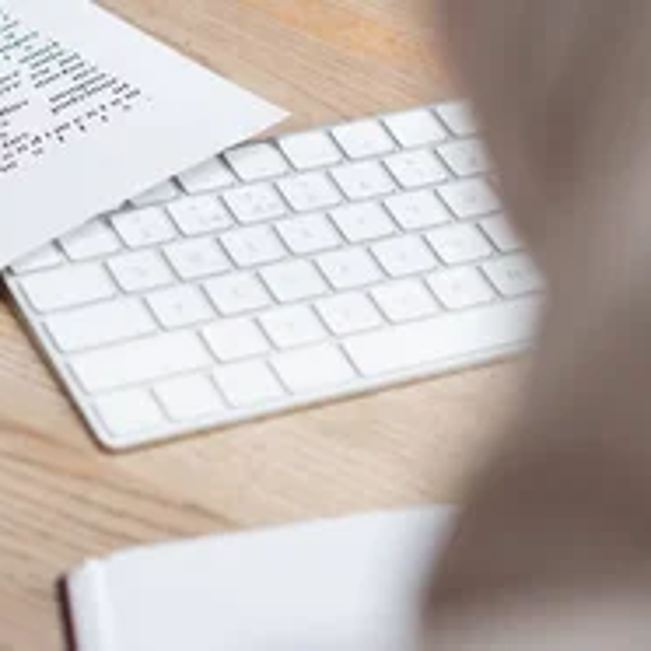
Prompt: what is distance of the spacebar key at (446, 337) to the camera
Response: 98.7 cm

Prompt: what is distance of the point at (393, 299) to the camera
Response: 100.1 cm

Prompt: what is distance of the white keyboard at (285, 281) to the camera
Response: 100.8 cm

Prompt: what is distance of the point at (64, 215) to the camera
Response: 103.3 cm

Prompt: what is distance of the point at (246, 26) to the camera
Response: 115.6 cm

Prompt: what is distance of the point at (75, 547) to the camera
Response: 92.8 cm

